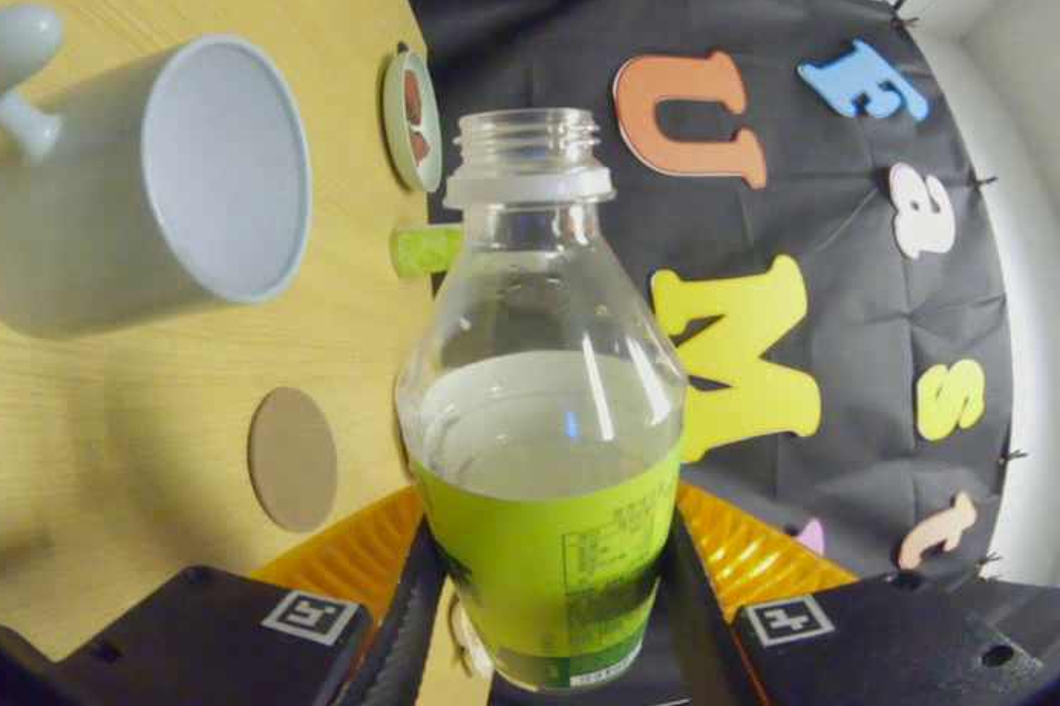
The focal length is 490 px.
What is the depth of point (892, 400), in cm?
80.2
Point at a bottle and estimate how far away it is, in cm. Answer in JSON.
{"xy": [541, 386], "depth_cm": 9.0}
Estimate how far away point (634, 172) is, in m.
0.801
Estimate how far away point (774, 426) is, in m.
0.770
